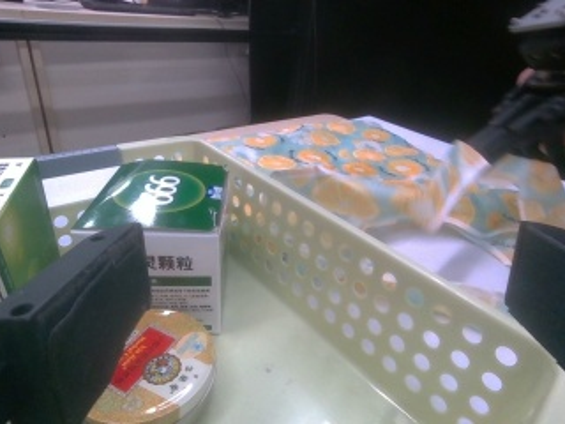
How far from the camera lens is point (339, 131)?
609 millimetres

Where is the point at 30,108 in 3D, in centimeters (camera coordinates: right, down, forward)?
(-86.8, -35.7, 133.0)

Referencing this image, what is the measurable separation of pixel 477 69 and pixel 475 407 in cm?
85.1

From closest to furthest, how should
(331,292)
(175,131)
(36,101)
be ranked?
(331,292)
(36,101)
(175,131)

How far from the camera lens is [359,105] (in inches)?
48.11

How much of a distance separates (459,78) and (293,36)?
803mm

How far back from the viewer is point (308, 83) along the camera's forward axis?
146.1 centimetres

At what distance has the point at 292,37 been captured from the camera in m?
1.493

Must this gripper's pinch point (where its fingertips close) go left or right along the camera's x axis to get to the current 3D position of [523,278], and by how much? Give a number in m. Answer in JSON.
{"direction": "right", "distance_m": 0.044}

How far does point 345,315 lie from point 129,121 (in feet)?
5.204

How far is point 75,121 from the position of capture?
1.446 m

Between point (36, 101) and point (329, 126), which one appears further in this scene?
point (36, 101)

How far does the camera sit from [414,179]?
48.5cm

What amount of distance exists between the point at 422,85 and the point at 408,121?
100mm

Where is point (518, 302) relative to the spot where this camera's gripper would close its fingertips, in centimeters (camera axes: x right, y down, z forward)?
(4.4, 1.4, -2.5)

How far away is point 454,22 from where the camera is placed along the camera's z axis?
87.4cm

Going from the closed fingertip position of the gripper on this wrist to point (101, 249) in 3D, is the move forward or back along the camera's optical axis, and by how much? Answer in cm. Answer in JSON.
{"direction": "back", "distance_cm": 3.9}

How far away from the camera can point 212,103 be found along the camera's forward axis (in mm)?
1839

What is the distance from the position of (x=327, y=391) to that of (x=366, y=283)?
2.57 inches

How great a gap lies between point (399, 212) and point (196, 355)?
0.790 ft

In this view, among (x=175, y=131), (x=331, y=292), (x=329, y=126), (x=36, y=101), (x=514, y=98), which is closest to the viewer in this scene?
(x=331, y=292)

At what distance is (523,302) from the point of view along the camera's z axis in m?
0.087

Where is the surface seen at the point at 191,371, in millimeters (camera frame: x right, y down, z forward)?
(-45, 79, 190)

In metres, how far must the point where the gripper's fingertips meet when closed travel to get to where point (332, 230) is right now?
0.107

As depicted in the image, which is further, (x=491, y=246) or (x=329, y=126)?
(x=329, y=126)

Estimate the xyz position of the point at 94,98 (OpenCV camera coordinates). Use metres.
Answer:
(-0.713, -0.432, 1.460)

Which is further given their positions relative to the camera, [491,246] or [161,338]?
[491,246]
